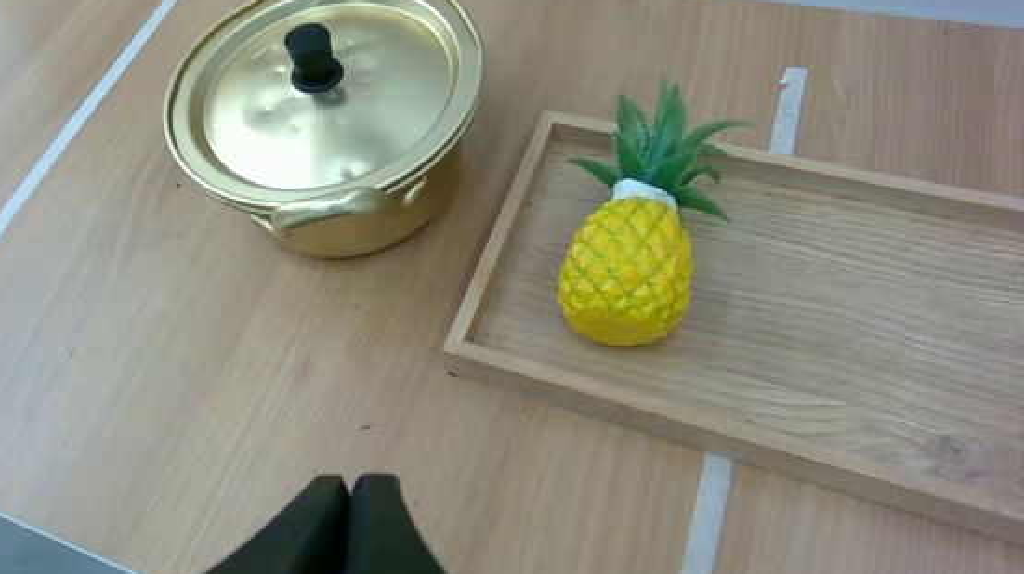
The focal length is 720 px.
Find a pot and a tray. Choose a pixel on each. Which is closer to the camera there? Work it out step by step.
Pot: pixel (322, 108), depth ≈ 36.1 cm
Tray: pixel (876, 361), depth ≈ 32.8 cm
Depths: 32.8 < 36.1
Closer to the camera: tray
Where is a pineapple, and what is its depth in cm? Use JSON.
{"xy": [629, 264], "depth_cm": 30.4}
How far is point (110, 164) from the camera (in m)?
0.475
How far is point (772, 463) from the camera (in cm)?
31.1
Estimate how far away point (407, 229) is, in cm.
39.5
